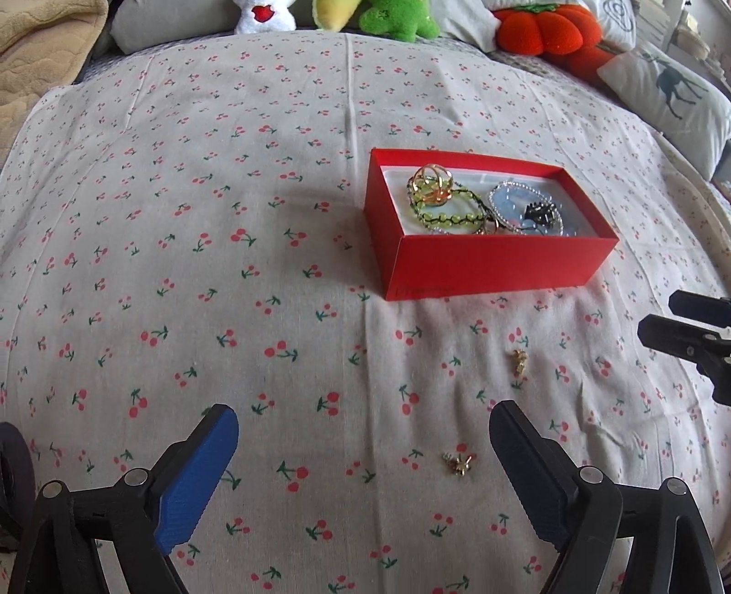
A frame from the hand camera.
does the spot at pixel <389, 196> sit closer to the lens than the spot at pixel <431, 78> does
A: Yes B: No
Answer: A
What's the camera depth reading for the spot at pixel <503, 291>?
A: 40.3 centimeters B: 7.4 centimeters C: 13.1 centimeters D: 22.9 centimeters
Answer: D
camera distance: the spot at pixel <600, 409> less than the spot at pixel <172, 172>?
A: No B: Yes
Answer: B
How far into the scene is the spot at pixel <368, 444>, counting from the camera?
A: 16.1 centimeters B: 23.1 centimeters C: 33.1 centimeters D: 47.3 centimeters
Answer: A
how far between the spot at pixel <172, 172> and the spot at pixel <431, 78>
A: 34.9 centimeters B: 53.4 centimeters
Answer: A
6 centimeters — is the spot at pixel <198, 504> closer than that to the camera?
A: No B: Yes
Answer: A
Next, the distance between the spot at pixel <198, 504> and the spot at pixel <368, 444>.
A: 19.7 centimeters B: 73.8 centimeters C: 10.2 centimeters D: 38.1 centimeters
Answer: C
